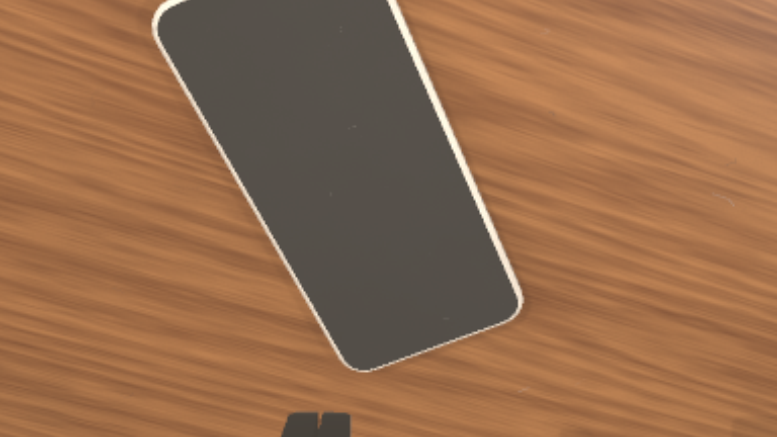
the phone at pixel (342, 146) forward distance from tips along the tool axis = 4.4 inches
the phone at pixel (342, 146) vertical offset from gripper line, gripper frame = up: 0.6 inches
